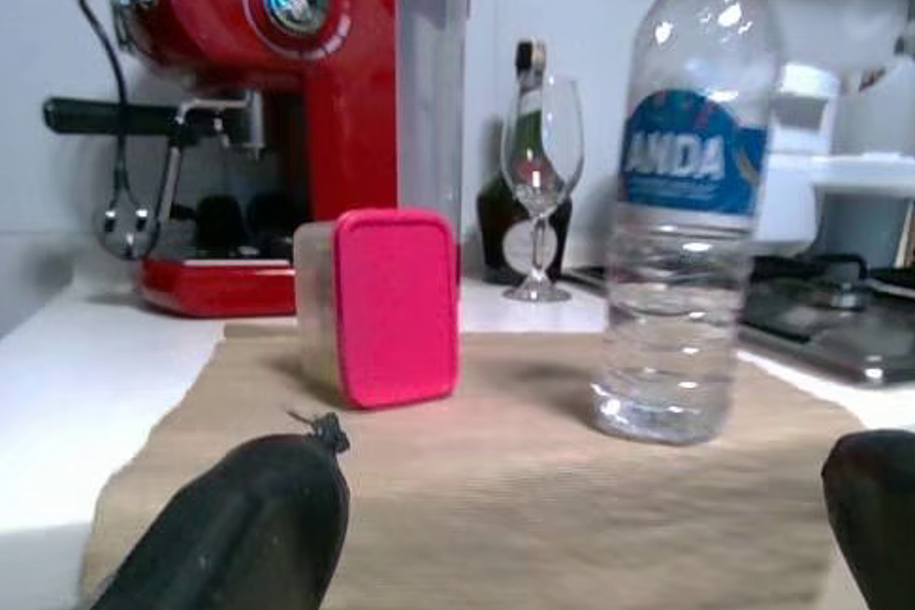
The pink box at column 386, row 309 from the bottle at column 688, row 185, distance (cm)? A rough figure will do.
Roughly 14 centimeters in a straight line.

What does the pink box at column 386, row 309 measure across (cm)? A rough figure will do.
8 centimeters wide.

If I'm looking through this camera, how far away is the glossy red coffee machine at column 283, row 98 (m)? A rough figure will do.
About 0.58 meters from the camera.

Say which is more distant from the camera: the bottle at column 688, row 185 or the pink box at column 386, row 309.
The pink box is deeper.

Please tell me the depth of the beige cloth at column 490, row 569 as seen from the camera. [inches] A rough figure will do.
Estimated at 12 inches.

